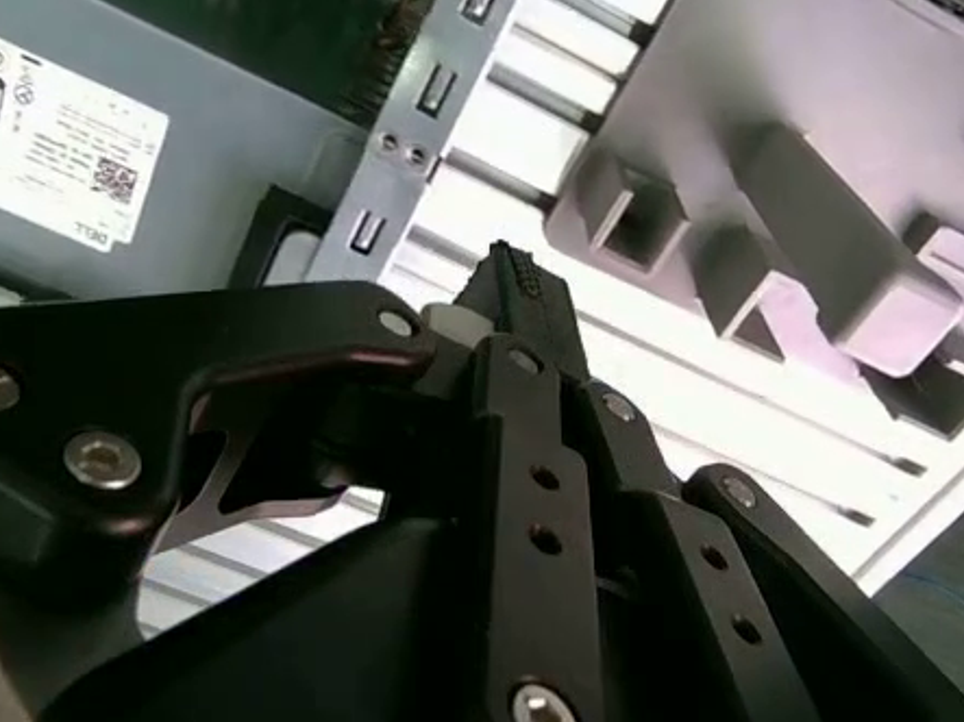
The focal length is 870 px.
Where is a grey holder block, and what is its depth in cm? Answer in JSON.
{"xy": [886, 307], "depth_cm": 23.5}
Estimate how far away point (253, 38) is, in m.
0.220
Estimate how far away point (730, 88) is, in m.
0.342
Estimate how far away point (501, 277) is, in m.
0.155
